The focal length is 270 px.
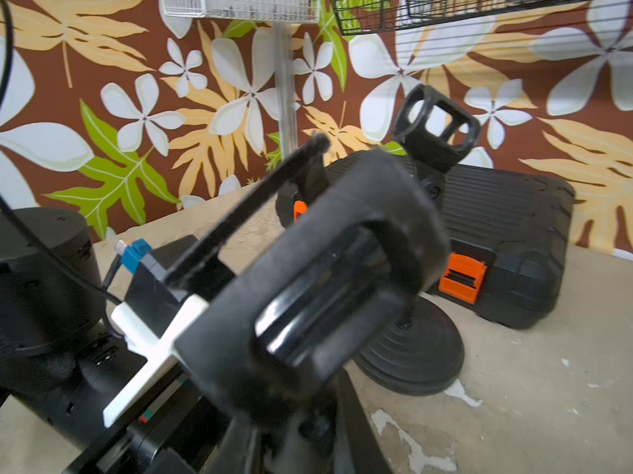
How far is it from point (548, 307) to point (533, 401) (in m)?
0.079

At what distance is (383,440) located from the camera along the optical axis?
213 mm

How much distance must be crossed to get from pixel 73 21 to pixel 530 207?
713 mm

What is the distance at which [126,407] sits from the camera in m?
0.118

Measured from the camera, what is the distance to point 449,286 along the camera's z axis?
311mm

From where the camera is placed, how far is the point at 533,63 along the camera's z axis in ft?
1.352

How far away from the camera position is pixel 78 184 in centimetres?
45.5

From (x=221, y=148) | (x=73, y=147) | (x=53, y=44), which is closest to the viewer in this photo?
(x=53, y=44)

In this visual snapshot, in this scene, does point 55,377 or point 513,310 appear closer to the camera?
point 55,377

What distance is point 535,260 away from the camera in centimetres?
26.6

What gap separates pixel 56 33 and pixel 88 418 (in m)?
0.541

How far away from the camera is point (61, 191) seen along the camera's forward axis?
0.441m

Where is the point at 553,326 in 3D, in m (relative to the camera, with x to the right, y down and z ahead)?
(0.246, 0.087, 0.304)

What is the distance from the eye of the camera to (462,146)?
0.591 ft

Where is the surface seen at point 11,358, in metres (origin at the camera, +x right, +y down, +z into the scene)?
(-0.164, 0.061, 0.127)

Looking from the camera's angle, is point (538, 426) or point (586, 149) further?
point (586, 149)

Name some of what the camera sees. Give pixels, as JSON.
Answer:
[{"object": "microphone clip", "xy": [325, 279]}]

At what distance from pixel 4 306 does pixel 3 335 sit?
18 millimetres
